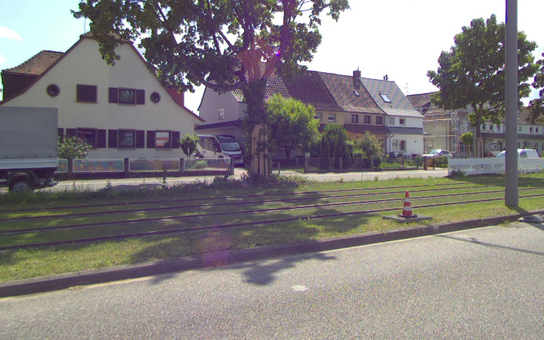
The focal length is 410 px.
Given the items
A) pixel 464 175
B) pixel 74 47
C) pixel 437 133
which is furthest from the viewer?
pixel 437 133

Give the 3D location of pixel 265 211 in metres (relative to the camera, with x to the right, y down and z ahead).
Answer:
(-0.16, 0.95, 9.84)

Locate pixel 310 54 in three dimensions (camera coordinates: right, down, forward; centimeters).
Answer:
(183, -521, 1904)

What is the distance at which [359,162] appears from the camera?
108 feet

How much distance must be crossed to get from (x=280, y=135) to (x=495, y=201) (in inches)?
924

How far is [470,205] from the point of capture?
10.5 m

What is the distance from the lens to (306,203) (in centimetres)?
1136

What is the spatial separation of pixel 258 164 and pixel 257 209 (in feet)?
24.6

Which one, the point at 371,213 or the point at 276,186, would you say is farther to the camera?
the point at 276,186

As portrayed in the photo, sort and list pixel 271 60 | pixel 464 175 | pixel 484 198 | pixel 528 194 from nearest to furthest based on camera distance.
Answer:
pixel 484 198, pixel 528 194, pixel 271 60, pixel 464 175

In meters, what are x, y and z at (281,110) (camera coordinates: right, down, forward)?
(0.76, -4.85, 34.02)

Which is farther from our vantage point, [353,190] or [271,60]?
[271,60]

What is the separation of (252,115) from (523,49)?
59.8ft

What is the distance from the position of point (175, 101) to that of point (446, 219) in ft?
79.4

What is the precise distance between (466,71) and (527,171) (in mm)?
7211

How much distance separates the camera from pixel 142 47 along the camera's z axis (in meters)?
17.3

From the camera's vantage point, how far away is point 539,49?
124 feet

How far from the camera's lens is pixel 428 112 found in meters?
56.0

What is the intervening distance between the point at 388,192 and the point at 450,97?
47.6 ft

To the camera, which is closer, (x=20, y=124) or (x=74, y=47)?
(x=20, y=124)

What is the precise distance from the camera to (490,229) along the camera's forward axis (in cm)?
811

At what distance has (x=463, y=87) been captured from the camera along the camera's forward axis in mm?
25214

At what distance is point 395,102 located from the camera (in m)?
50.6
